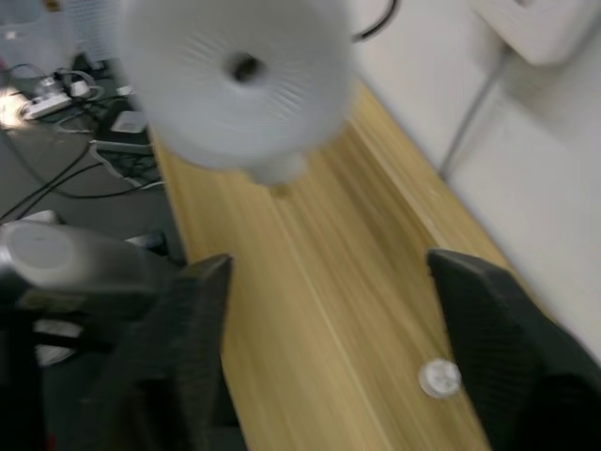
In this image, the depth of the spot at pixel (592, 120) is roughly 250 mm.
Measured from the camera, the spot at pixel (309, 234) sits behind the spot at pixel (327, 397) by 80 mm.
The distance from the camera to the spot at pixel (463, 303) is 85 mm.
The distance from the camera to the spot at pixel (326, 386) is 297 mm.
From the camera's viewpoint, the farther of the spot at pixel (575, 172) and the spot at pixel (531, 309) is the spot at pixel (575, 172).
